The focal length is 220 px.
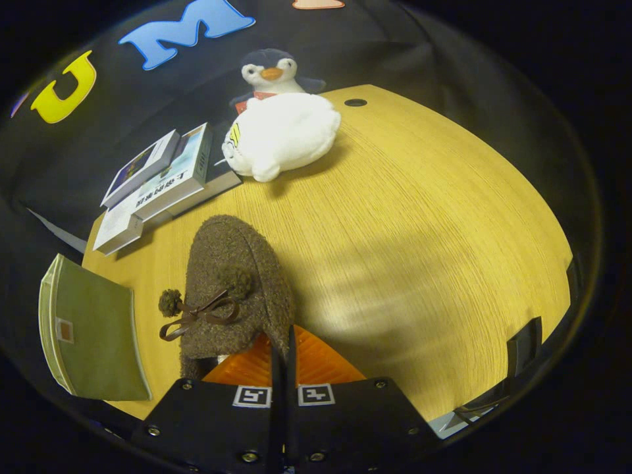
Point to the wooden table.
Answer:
(436, 250)

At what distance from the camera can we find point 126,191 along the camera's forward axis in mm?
333

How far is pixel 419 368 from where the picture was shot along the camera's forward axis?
0.519 feet

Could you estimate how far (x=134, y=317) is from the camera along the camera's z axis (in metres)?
0.26

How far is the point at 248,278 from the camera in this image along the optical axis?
0.12 meters

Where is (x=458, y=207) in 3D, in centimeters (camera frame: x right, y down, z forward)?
(18.4, -4.5, 23.1)

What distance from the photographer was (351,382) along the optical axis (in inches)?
2.69

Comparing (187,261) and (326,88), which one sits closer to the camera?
(187,261)

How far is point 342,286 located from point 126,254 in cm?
46.2

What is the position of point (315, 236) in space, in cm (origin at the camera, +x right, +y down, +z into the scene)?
(-0.1, -0.1, 26.0)

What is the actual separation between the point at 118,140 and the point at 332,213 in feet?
2.46

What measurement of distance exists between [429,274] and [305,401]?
0.19 m

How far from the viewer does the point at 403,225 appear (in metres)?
0.24

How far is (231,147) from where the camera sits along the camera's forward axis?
295mm

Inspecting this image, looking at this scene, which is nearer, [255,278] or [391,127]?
[255,278]

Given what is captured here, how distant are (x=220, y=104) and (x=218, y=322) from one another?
0.68 meters

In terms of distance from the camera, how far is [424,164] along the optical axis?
277mm

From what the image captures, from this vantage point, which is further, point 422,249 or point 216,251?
point 422,249
